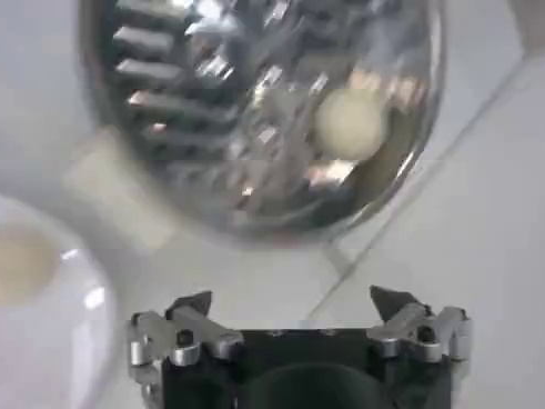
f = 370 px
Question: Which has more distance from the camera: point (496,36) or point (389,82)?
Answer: point (496,36)

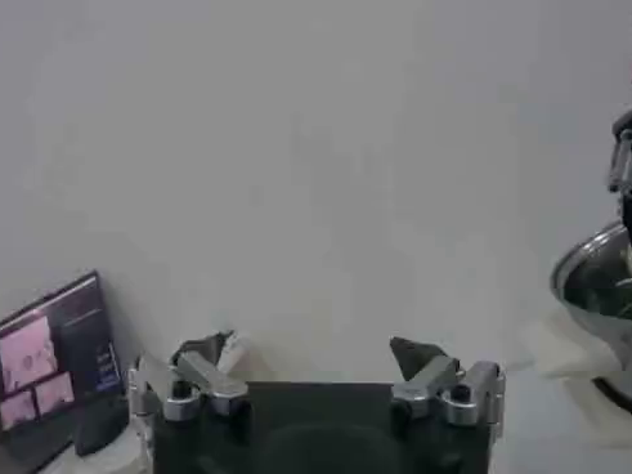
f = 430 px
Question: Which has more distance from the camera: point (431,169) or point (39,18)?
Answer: point (39,18)

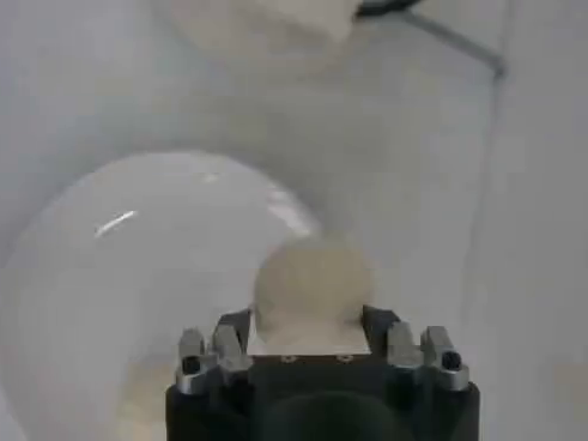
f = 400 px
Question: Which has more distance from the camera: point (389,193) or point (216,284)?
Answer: point (389,193)

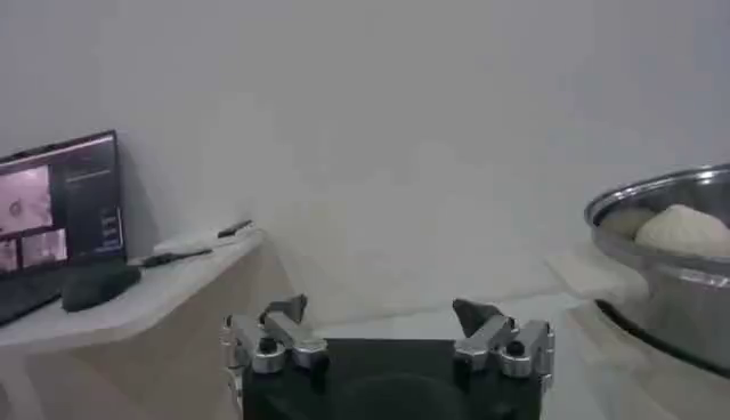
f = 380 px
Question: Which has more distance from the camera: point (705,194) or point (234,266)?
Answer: point (234,266)

